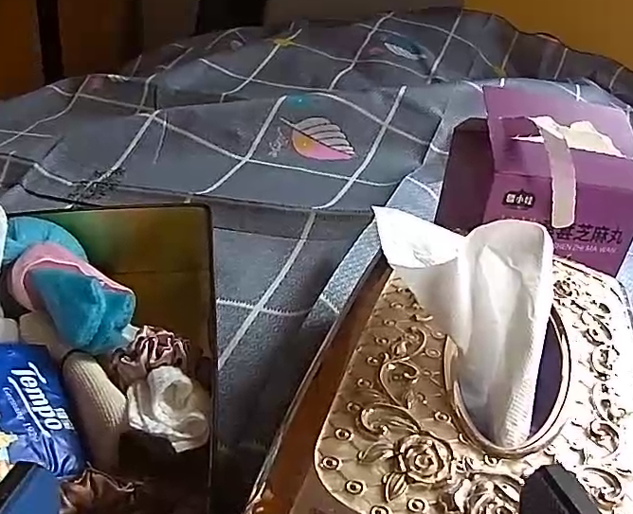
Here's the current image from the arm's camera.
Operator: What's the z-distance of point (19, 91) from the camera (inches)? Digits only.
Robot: 44.5
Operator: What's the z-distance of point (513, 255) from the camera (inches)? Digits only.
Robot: 6.3
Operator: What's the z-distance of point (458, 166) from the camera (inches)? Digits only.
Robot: 12.4
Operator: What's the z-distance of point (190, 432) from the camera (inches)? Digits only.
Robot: 8.8
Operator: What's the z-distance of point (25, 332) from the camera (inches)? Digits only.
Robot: 10.7
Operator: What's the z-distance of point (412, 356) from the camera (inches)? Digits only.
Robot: 7.0
